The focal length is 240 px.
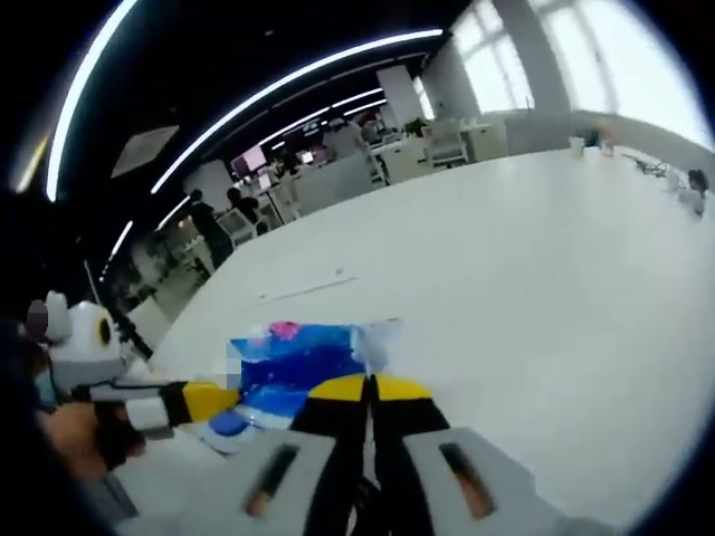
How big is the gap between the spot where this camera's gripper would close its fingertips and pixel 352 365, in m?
0.021

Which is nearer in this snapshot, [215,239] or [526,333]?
[526,333]

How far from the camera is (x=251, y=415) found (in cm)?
13.1

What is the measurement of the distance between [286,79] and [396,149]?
2142 mm

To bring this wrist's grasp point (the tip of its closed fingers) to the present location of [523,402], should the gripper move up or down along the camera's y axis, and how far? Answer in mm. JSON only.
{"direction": "down", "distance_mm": 61}

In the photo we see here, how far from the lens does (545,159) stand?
630 mm

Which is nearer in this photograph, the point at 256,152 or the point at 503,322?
the point at 503,322

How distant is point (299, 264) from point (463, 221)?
40.1cm

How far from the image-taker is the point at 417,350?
0.824 feet

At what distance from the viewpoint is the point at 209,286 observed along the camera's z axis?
0.781m

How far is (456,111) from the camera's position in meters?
3.593

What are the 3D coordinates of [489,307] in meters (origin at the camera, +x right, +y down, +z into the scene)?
(0.149, 0.044, 0.257)

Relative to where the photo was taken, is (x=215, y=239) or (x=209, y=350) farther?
(x=215, y=239)

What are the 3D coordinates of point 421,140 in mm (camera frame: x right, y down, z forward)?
(692, -1686, 2611)

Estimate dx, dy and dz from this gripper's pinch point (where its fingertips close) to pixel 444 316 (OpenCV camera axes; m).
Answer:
(0.083, 0.001, 0.149)

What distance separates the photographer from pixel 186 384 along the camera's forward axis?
0.400 feet

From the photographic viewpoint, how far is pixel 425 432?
0.062 m

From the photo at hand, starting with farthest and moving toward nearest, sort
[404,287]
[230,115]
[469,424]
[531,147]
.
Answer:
[230,115]
[531,147]
[404,287]
[469,424]

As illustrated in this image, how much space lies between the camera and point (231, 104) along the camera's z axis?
2.545 m

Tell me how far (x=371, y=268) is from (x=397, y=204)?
0.328m

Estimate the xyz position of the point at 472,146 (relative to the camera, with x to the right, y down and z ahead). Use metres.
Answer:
(1.305, -1.564, 2.426)

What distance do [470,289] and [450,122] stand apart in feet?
9.655

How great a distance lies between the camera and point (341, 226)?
0.704 meters

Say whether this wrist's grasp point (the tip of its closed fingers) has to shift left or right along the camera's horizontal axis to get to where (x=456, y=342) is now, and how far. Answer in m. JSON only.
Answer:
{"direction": "right", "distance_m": 0.087}

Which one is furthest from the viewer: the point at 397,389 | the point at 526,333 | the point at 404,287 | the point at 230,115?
the point at 230,115

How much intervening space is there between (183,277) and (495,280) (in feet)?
18.433

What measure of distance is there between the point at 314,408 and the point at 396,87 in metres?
5.730
